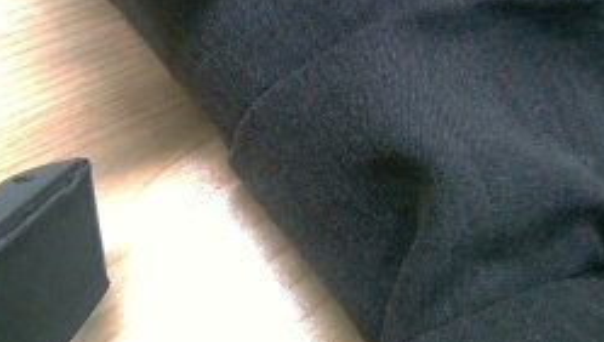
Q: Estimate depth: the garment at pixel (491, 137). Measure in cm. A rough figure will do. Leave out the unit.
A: 9
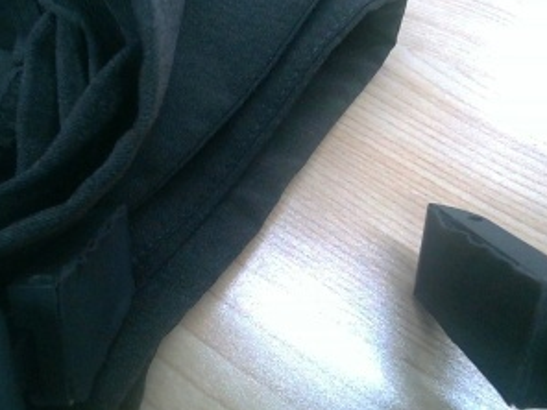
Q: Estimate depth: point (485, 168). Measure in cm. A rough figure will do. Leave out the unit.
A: 14
